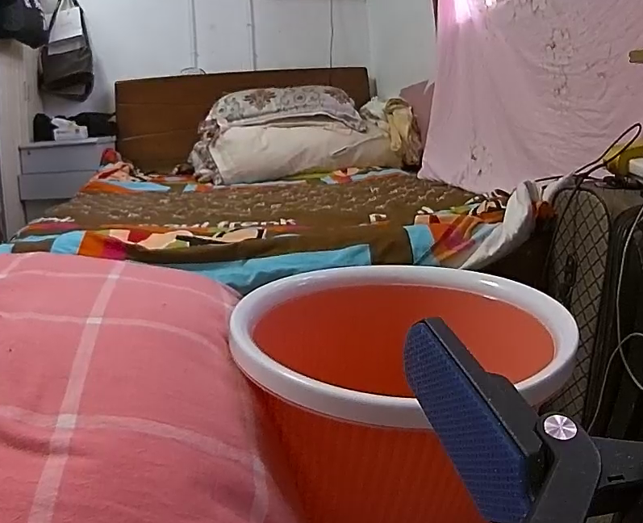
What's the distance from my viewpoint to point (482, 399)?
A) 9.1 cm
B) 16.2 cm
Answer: A
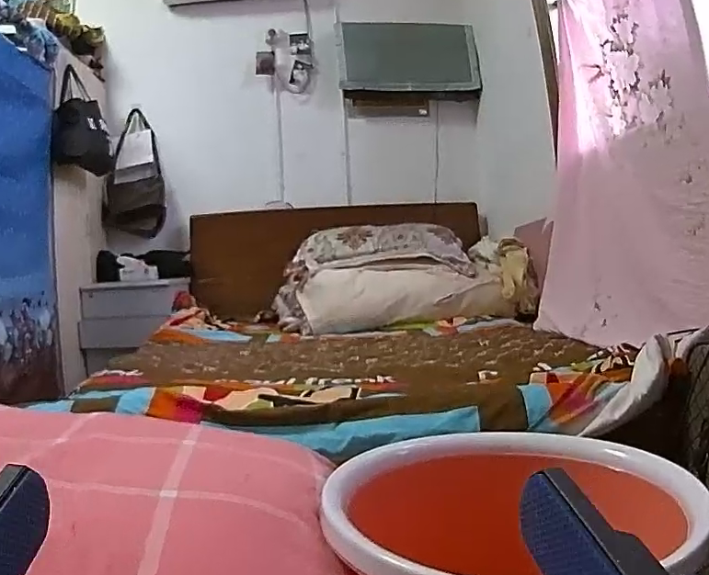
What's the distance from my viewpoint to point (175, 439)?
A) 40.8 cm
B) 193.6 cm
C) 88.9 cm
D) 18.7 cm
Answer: A
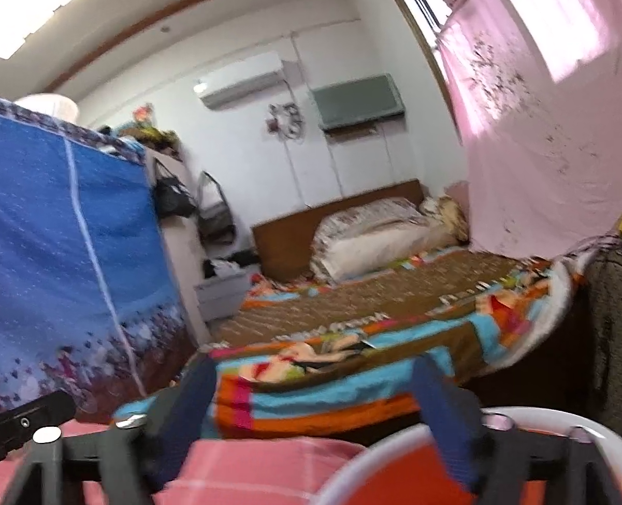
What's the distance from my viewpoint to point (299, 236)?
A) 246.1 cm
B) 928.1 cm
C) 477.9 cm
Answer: A
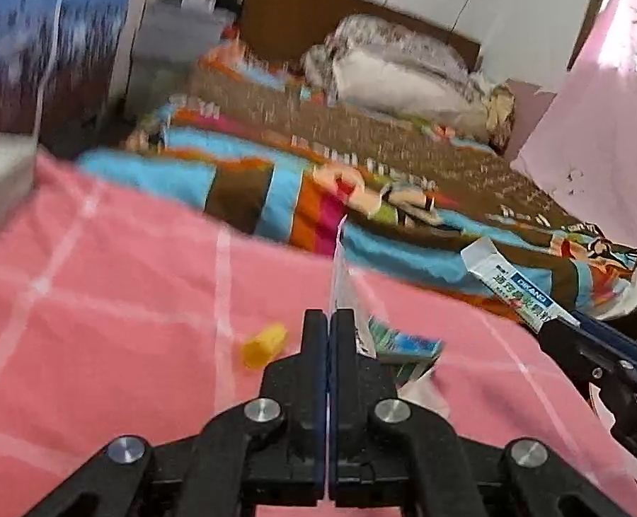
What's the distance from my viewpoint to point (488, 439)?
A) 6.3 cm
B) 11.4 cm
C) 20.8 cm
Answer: C
